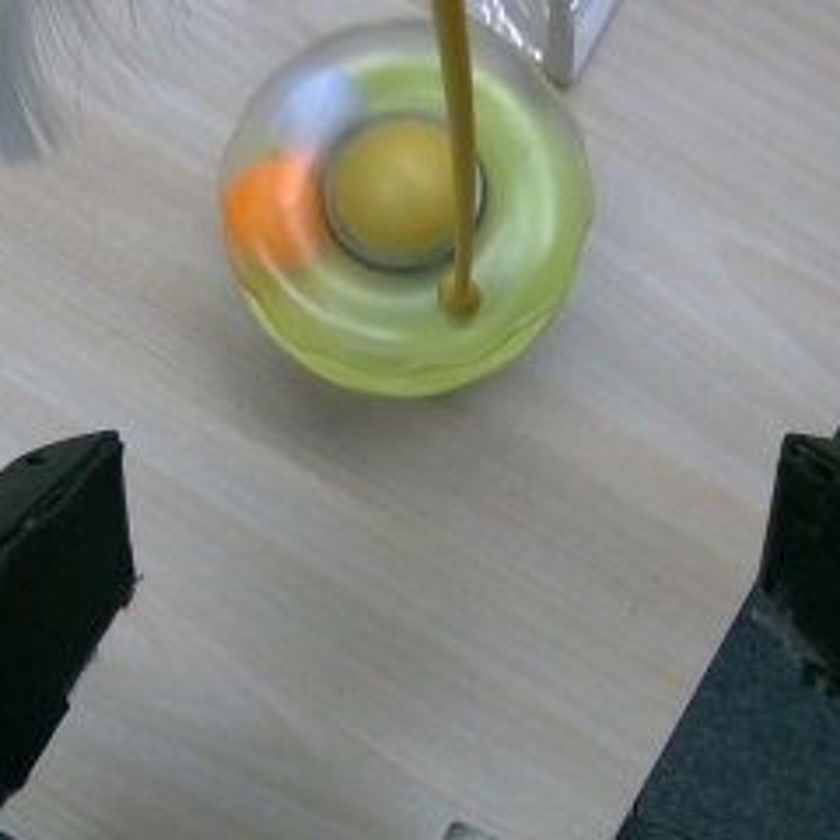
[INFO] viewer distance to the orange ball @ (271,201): 18 centimetres
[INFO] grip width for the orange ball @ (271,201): 2 centimetres
